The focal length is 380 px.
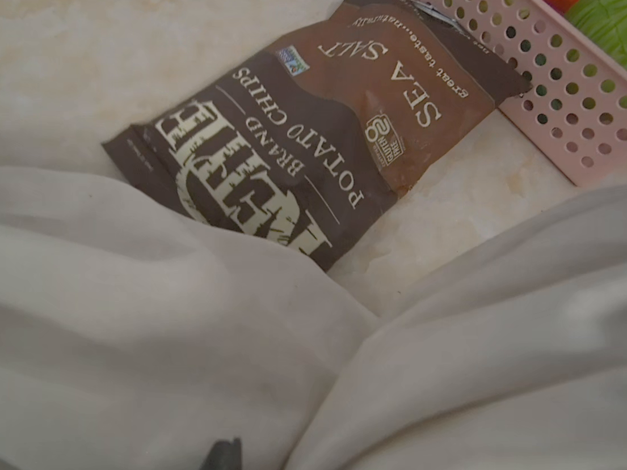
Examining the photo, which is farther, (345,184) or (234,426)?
(345,184)

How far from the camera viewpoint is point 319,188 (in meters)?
0.237

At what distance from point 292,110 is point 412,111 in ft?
0.275

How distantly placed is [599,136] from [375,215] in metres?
0.161

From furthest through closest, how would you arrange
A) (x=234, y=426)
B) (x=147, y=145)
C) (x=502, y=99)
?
(x=502, y=99)
(x=147, y=145)
(x=234, y=426)

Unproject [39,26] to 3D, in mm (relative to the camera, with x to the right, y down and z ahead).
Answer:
(-218, -155, 279)

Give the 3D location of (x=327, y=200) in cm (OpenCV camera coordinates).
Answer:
(0.8, -2.0, 23.9)

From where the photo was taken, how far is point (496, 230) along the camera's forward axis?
0.963 feet

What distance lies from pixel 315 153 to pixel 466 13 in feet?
0.528

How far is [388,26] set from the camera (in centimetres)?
28.2

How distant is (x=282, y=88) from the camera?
25.3 centimetres

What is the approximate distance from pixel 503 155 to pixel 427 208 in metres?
0.085

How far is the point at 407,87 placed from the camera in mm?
271

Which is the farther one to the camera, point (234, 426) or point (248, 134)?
point (248, 134)

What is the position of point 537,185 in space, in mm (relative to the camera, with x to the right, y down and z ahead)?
(170, -36, 316)

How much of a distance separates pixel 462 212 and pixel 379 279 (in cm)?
8.5

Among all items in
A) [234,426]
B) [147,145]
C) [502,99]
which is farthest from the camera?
[502,99]

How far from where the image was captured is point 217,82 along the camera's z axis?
251 mm

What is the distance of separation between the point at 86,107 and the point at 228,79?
0.109 metres

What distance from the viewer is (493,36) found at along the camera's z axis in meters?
0.288

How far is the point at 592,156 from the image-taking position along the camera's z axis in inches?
11.59

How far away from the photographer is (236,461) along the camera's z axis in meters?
0.083

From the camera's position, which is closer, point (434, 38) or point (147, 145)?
point (147, 145)
